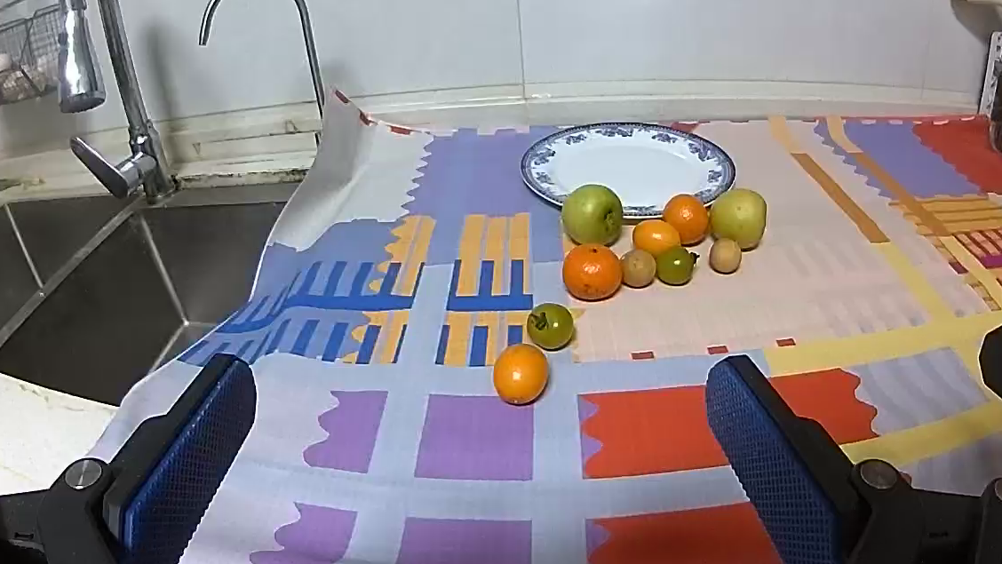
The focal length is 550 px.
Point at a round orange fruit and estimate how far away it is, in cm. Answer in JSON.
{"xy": [592, 275], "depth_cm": 36.7}
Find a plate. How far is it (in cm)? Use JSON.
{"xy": [647, 163], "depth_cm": 55.9}
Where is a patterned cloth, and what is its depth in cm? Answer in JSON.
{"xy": [385, 500], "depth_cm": 24.6}
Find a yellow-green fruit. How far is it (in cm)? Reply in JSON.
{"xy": [741, 215], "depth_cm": 39.2}
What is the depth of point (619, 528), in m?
0.22
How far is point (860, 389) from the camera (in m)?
0.26
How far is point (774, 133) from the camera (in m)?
0.60
